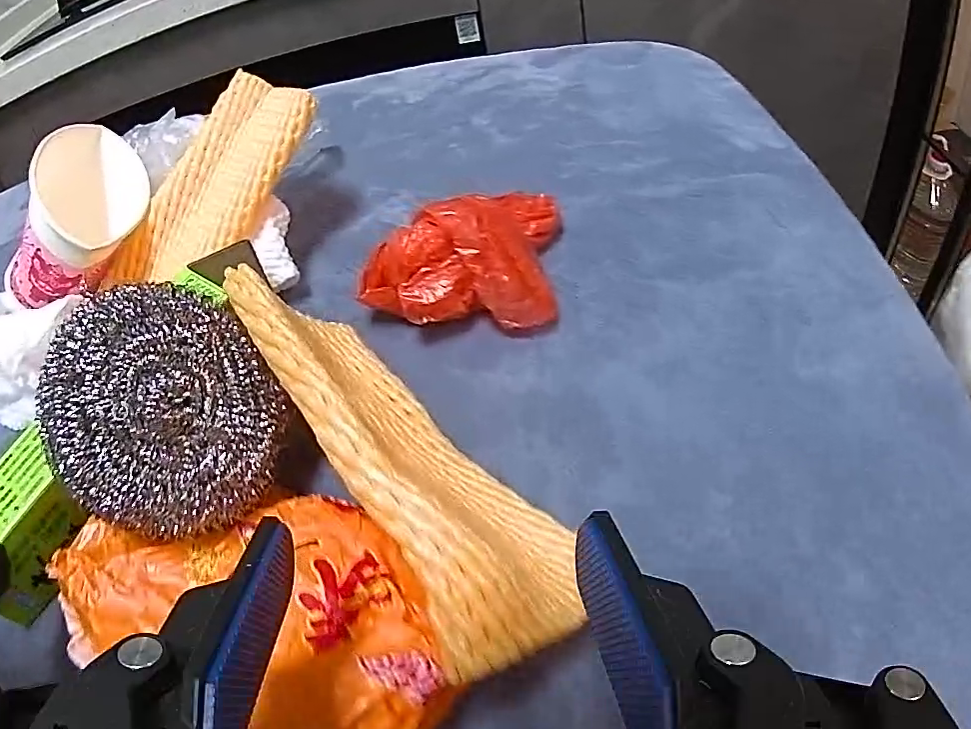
Q1. Would cropping away the left half of this picture keep the steel wool scrubber in view?
A1. No

Q2. If I add a logo on one half, which half keeps it off the part of the orange plastic bag near (330, 605), right or left?
A2. Right

